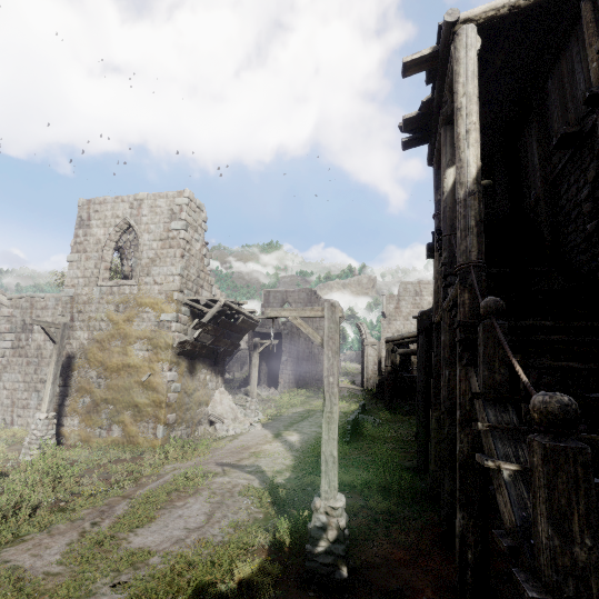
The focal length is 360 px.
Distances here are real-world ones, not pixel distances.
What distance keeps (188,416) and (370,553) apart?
11.1 meters

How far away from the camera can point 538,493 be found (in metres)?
2.62

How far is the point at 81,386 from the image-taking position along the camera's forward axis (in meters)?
15.0

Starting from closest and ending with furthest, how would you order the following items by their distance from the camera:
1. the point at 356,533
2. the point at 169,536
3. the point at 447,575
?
the point at 447,575 < the point at 169,536 < the point at 356,533

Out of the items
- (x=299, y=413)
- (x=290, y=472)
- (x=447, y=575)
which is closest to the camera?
(x=447, y=575)

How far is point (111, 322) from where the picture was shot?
15.5 meters

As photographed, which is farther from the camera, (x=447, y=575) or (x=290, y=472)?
(x=290, y=472)

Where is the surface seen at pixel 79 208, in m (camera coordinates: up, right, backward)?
(4.51, -10.94, -17.25)

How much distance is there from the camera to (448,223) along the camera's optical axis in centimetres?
876

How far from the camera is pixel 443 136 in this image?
9417mm

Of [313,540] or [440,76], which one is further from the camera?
[440,76]

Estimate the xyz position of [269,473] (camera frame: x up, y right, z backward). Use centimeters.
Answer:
(-548, -96, -1103)

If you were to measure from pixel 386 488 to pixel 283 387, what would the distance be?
22519 mm

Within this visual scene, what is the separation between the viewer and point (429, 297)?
36.3 m

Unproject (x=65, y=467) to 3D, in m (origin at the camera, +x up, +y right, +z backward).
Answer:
(-5.36, -7.49, -10.92)

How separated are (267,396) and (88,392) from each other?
16845mm

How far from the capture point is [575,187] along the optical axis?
722cm

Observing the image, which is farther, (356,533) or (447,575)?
(356,533)

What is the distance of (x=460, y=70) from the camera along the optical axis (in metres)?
7.18

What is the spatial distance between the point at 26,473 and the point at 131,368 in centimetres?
487

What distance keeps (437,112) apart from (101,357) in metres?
15.4

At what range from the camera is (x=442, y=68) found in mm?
8399

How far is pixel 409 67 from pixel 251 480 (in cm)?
1159
